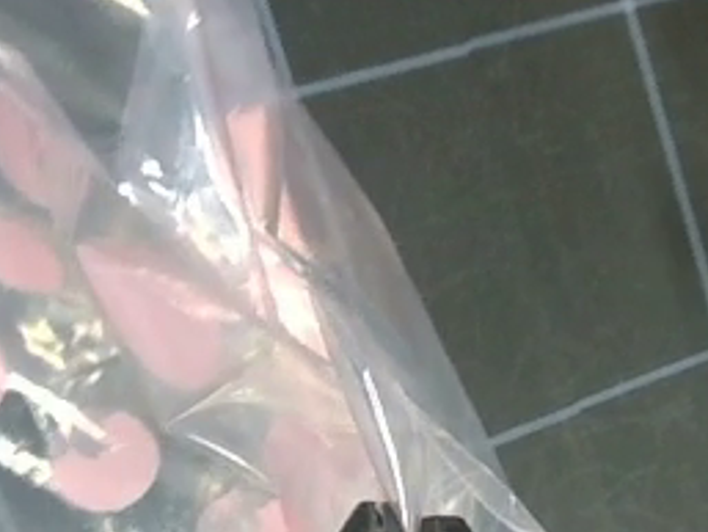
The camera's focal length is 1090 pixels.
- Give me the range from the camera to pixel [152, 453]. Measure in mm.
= 274
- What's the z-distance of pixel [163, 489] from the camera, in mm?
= 273
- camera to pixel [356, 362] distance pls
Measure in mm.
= 290
